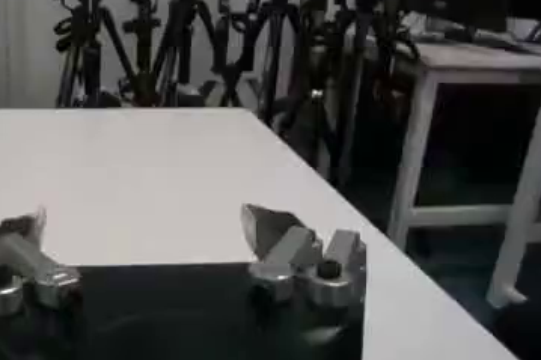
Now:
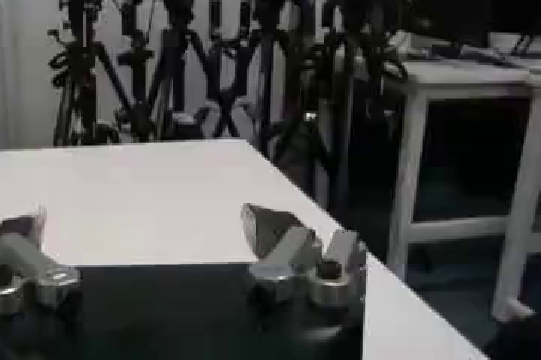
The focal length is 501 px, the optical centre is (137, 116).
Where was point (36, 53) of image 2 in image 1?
[41, 15]
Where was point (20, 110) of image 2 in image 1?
[23, 76]
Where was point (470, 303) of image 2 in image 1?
[469, 289]
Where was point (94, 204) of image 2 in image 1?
[90, 164]
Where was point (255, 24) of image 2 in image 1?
out of view
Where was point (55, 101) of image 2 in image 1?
[57, 66]
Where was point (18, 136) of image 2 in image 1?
[20, 95]
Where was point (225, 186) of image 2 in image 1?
[225, 152]
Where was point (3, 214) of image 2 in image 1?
out of view
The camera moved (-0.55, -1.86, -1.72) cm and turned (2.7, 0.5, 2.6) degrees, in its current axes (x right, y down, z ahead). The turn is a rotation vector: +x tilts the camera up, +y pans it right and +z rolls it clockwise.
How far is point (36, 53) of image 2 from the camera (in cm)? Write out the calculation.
Match in image 1: (41, 15)
Lens distortion: small
Without the rotation = (41, 15) rotated by (-2.7, -0.5, -2.6) degrees = (33, 44)
Disparity in y = 44 - 53 = -9 px, too small to triangulate
Depth ≈ 173.5 cm
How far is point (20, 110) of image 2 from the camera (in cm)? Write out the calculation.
Match in image 1: (23, 76)
Lens distortion: small
Without the rotation = (23, 76) rotated by (-2.7, -0.5, -2.6) degrees = (18, 105)
Disparity in y = 105 - 110 = -5 px, too small to triangulate
Depth ≈ 175.8 cm
